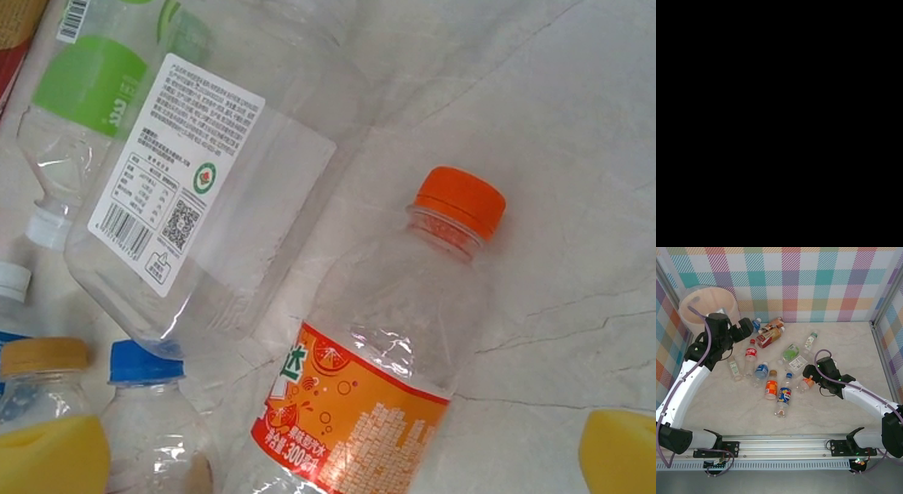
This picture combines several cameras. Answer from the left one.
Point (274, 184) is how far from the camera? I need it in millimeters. 189mm
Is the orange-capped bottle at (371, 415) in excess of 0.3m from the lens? No
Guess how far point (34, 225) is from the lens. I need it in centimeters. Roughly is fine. 24cm
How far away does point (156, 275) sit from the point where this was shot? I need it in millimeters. 187mm
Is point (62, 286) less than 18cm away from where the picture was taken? No
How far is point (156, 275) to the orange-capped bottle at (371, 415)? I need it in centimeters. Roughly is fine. 10cm
